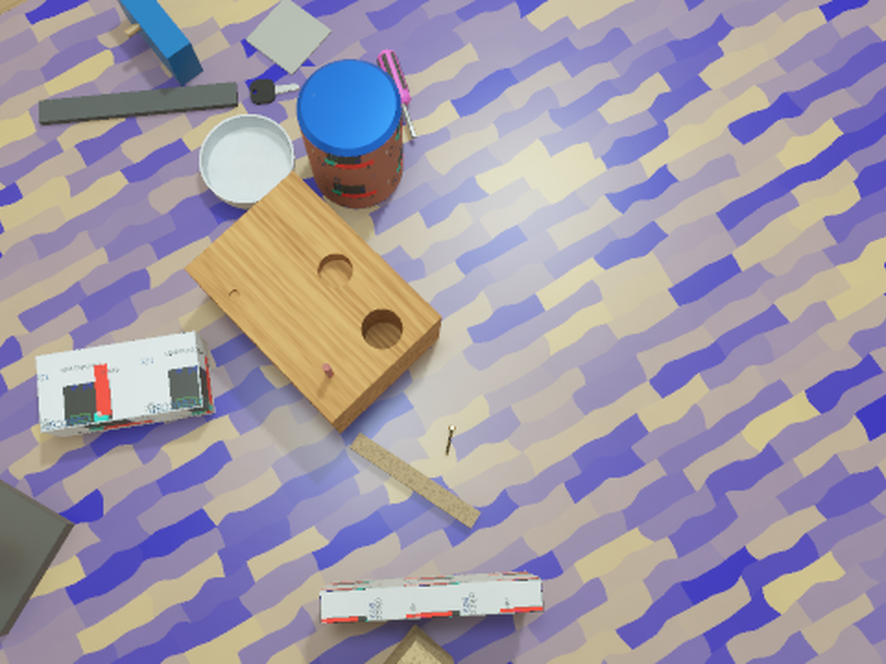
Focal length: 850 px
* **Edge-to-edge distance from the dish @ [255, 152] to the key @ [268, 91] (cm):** 2.1
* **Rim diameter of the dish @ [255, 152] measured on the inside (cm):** 7.3
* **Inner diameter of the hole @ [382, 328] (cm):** 2.9
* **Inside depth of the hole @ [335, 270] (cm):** 1.5
